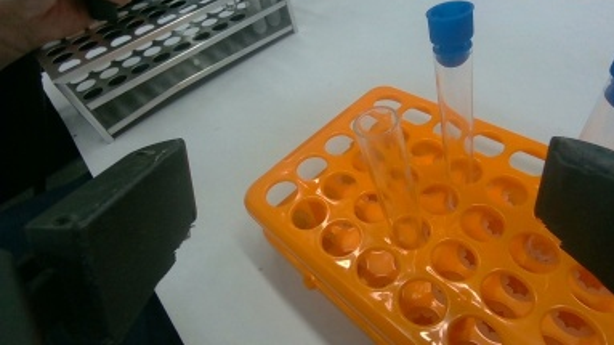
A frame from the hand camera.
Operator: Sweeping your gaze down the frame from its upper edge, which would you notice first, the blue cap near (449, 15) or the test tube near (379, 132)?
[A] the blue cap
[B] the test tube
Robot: [A] the blue cap
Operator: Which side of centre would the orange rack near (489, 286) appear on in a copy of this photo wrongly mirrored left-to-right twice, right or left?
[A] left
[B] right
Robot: [B] right
